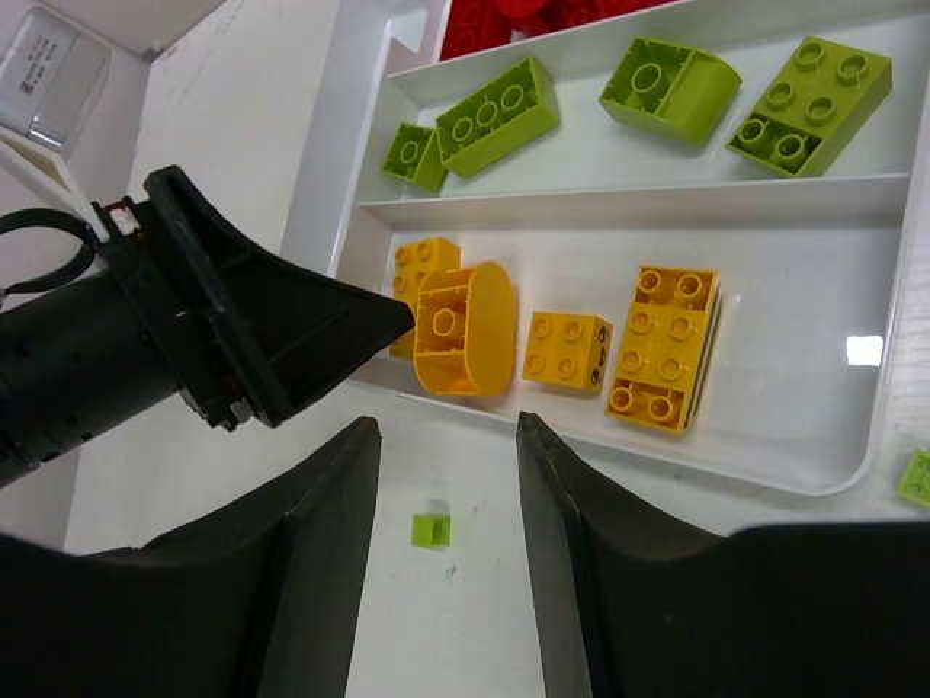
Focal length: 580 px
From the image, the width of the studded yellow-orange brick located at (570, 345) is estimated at 3.5 cm.
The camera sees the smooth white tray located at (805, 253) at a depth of 21.5 cm.
